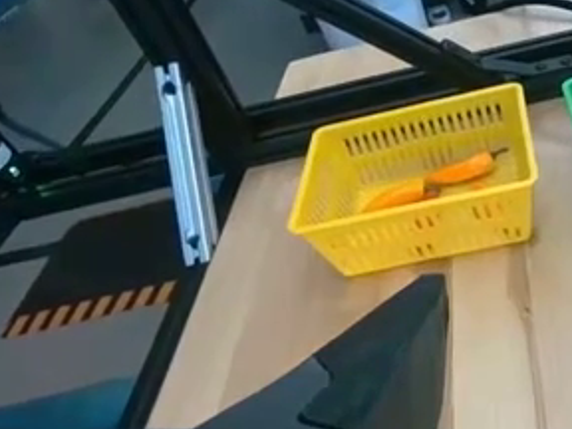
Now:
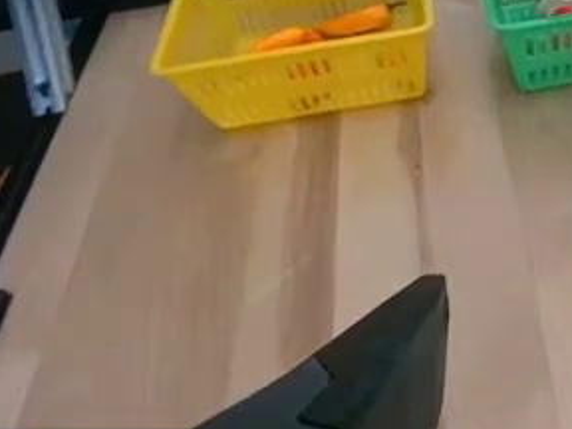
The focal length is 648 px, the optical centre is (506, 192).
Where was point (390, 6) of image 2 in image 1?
[493, 154]
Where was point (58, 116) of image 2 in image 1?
[205, 265]
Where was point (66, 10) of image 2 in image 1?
[212, 167]
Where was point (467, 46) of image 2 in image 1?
[568, 188]
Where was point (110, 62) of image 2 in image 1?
[248, 213]
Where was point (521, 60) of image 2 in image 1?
out of view
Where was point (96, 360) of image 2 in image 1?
out of view
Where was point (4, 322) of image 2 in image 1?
out of view
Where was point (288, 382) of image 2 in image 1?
on the gripper
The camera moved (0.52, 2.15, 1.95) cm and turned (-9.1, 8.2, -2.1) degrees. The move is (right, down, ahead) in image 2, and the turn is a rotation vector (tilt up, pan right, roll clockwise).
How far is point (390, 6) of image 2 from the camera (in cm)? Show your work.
Same point in image 1: (493, 154)
Lens distortion: small
With the camera's turn undone = (493, 154) rotated by (9.1, -8.2, 2.1) degrees = (401, 45)
Parallax in y = 45 - 6 = 39 px
Pixels from centre = 45 - 192 = -147 px
Depth = (focal length * move down - pixels from centre * move ahead) / parallax = (648 * 2.15 - (-147) * 1.95) / 39 = (1393.2 - (-286.65)) / 39 = 1679.85 / 39 = 43.1 cm
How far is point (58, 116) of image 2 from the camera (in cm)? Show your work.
Same point in image 1: (205, 265)
Lens distortion: too large to triangulate
Estimated depth ≈ 41.2 cm
